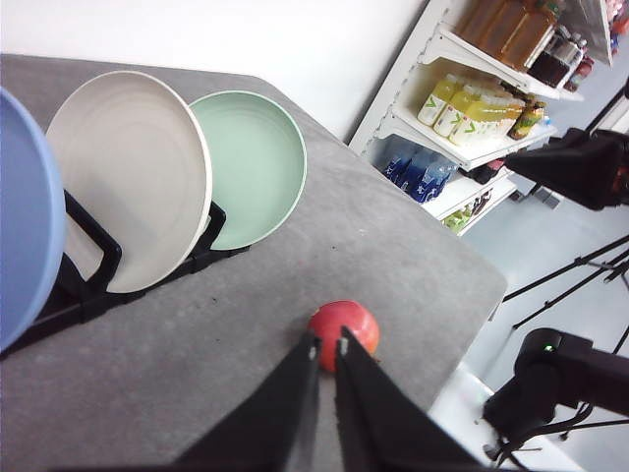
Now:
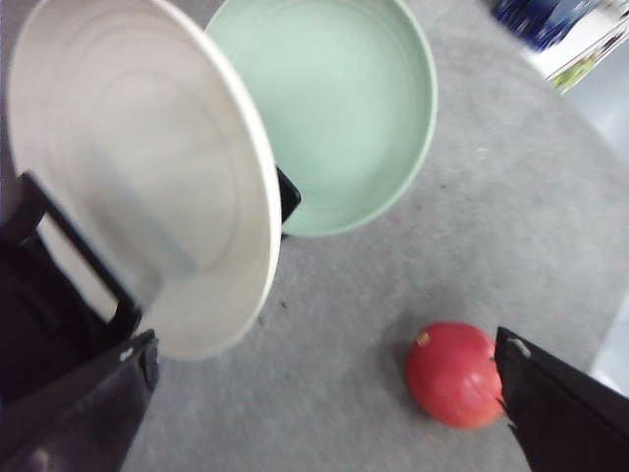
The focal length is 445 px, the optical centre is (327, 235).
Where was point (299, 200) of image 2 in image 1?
[224, 219]
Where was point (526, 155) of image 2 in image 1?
[395, 236]
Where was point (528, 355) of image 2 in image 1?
on the gripper
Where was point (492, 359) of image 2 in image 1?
on the gripper
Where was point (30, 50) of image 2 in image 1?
[66, 118]
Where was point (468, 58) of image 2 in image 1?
[349, 180]
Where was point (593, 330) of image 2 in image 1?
[455, 343]
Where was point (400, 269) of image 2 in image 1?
[302, 290]
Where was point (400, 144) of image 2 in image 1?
[289, 187]
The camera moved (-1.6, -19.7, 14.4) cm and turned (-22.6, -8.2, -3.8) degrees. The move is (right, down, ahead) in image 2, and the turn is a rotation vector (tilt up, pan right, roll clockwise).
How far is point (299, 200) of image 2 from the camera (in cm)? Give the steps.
Match in image 1: (224, 219)
Lens distortion: small
Without the rotation = (224, 219) rotated by (22.6, 8.2, 3.8) degrees = (291, 28)
Disparity in y = 28 - 200 = -172 px
Pixels from centre = 28 - 235 = -207 px
Depth = (focal length * move down - pixels from centre * move ahead) / disparity = (445 * (-19.7) - (-207) * 14.4) / (-172) = (-8766.5 - (-2980.8)) / (-172) = -5785.7 / (-172) = 33.6 cm
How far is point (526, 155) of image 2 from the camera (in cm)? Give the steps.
Match in image 1: (395, 236)
Lens distortion: small
Without the rotation = (395, 236) rotated by (22.6, 8.2, 3.8) degrees = (477, 55)
Disparity in y = 55 - 155 = -100 px
Pixels from centre = 55 - 235 = -180 px
Depth = (focal length * move down - pixels from centre * move ahead) / disparity = (445 * (-19.7) - (-180) * 14.4) / (-100) = (-8766.5 - (-2592)) / (-100) = -6174.5 / (-100) = 61.7 cm
